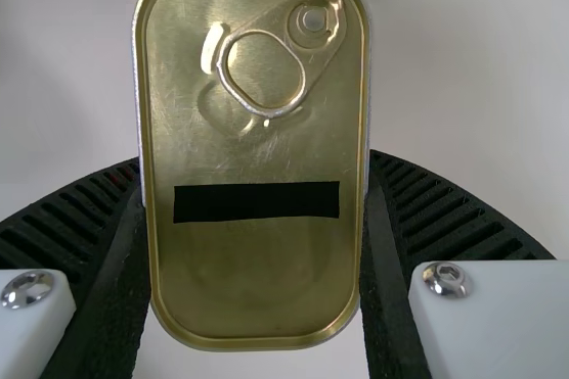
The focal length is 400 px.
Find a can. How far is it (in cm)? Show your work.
Location: (252, 50)
Endpoints: (140, 153), (367, 153)
Size in pixels = 367 - 140 = 227 px
Physical size: about 5.4 cm
Depth = focal length * physical size / size in pixels = 400 * 5.4 / 227 = 9.5 cm
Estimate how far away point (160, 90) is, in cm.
9.2
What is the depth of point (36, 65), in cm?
27.6
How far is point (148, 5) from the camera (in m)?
0.09
